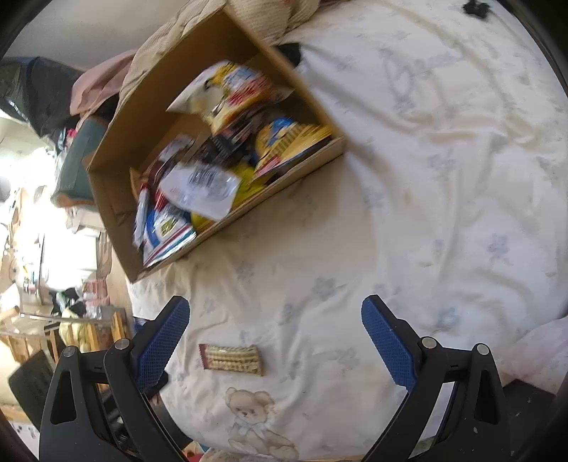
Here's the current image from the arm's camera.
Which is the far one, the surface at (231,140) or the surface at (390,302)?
surface at (231,140)

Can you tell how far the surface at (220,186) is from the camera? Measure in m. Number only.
0.187

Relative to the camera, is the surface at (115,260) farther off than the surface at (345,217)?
Yes

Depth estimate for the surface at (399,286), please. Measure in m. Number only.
0.153

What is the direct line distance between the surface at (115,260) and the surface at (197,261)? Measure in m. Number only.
1.979

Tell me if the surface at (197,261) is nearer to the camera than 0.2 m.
No

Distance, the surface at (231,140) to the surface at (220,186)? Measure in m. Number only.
0.046

